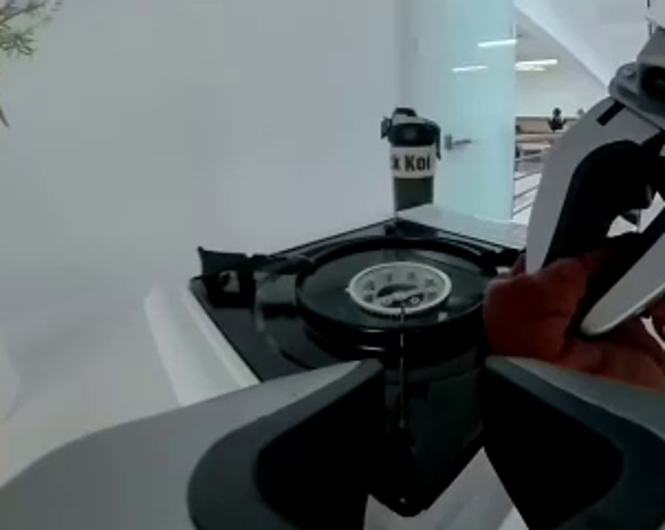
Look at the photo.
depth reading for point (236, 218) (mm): 998
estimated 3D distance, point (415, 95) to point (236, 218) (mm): 885
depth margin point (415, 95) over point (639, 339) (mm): 1148
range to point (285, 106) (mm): 970
